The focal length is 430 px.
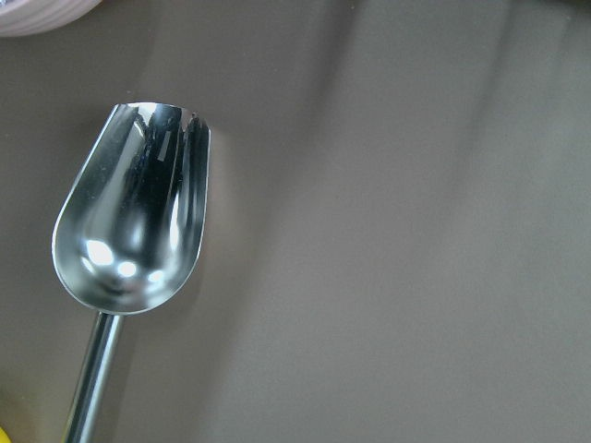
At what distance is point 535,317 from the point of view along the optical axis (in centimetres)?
30.5

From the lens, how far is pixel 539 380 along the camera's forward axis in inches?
12.14

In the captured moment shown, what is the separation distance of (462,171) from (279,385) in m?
0.205

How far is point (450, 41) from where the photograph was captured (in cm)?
29.5

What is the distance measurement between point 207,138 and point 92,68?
103 mm

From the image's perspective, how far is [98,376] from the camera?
10.77 inches

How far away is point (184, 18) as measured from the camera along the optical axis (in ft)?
0.999

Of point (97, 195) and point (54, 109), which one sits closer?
point (97, 195)

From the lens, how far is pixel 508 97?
0.970ft

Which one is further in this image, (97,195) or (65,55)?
(65,55)

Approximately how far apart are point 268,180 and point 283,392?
159mm

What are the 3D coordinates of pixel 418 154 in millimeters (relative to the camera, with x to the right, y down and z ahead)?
(86, -46, 302)

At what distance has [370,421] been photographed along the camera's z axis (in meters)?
0.318

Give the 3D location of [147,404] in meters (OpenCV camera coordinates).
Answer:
(-0.114, 0.141, 0.327)

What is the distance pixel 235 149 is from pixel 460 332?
210 millimetres

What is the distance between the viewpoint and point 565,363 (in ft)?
1.005

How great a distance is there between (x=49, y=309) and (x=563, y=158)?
15.43 inches

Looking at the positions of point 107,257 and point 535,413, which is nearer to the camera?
point 107,257

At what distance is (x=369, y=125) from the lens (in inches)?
11.91

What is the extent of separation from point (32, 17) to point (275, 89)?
0.149 m

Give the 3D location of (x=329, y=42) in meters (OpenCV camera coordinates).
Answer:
(0.023, -0.125, 0.300)
